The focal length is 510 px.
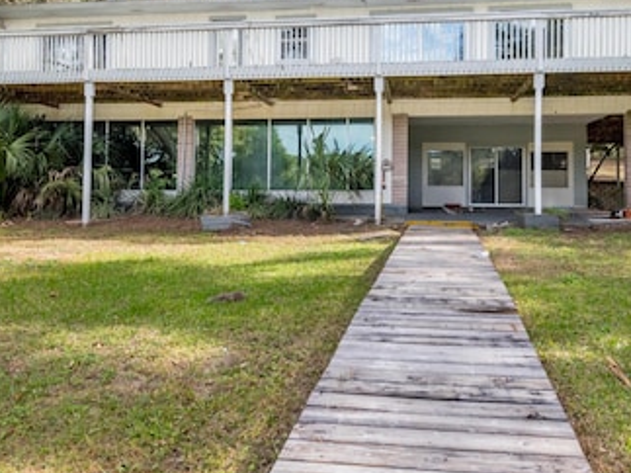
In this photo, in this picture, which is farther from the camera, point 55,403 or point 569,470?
point 55,403

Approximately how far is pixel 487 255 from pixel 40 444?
5.59m

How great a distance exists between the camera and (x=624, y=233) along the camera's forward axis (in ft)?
29.2

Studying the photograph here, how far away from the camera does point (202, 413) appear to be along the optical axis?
3011 millimetres

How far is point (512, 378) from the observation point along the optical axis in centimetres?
313

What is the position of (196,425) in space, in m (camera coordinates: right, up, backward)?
(-0.61, -0.96, -2.89)

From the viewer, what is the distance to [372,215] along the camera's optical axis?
11725 mm

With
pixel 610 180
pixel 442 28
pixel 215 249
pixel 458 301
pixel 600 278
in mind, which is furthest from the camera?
pixel 610 180

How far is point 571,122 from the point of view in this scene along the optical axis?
12.6 meters

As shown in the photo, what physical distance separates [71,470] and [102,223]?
9252 millimetres

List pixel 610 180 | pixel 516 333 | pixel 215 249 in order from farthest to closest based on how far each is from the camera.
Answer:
pixel 610 180 → pixel 215 249 → pixel 516 333

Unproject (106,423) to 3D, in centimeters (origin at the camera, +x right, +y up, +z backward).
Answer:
(-110, -96, -296)

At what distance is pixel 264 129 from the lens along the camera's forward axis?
41.7 ft

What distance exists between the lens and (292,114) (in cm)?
1252

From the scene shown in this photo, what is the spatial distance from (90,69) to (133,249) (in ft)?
15.4

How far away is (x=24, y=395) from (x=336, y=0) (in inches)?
434

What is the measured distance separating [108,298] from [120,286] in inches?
18.4

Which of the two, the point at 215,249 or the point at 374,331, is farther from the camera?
the point at 215,249

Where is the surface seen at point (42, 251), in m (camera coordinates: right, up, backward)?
(-4.13, -0.15, -8.18)

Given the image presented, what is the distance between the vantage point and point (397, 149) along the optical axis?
1211cm

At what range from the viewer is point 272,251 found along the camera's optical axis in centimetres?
791

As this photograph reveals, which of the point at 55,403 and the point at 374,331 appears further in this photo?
the point at 374,331

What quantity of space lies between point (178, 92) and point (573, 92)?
9.44m
